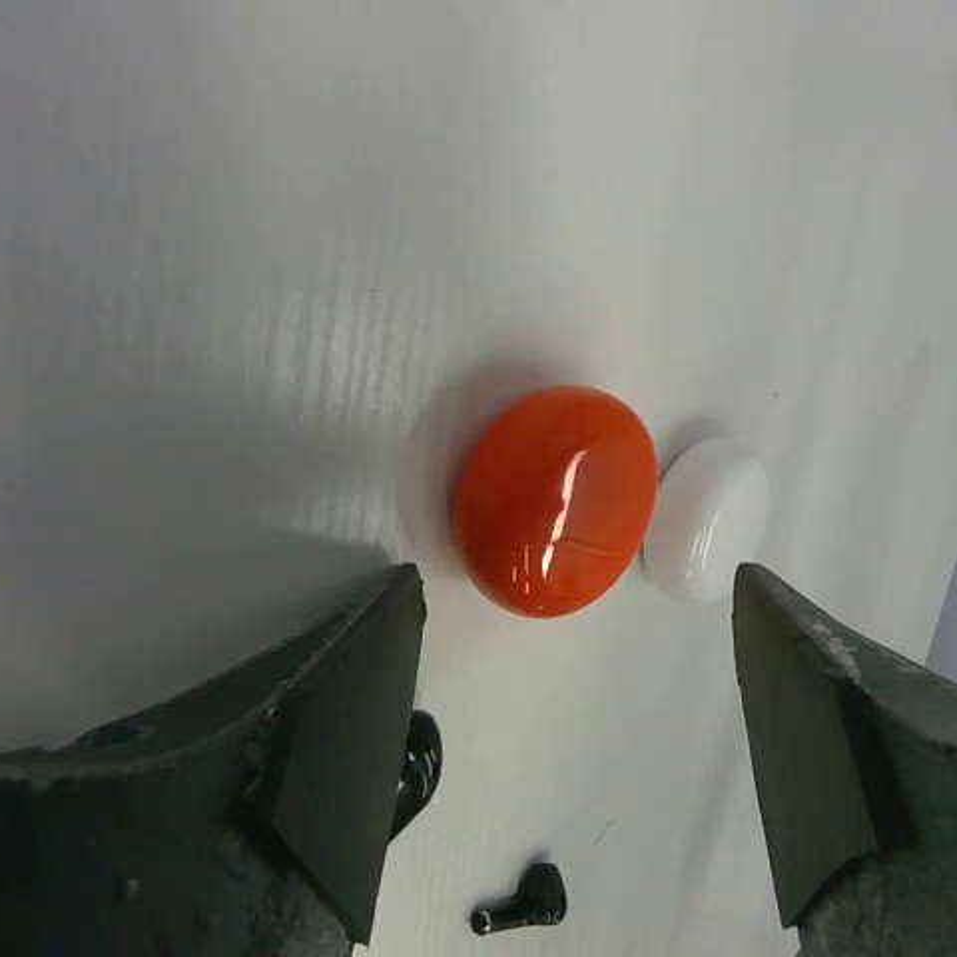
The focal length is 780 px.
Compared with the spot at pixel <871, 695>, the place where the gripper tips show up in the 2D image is higher.
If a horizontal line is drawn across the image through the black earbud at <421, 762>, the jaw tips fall above it.
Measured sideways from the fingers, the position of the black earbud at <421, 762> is 3 cm to the left.
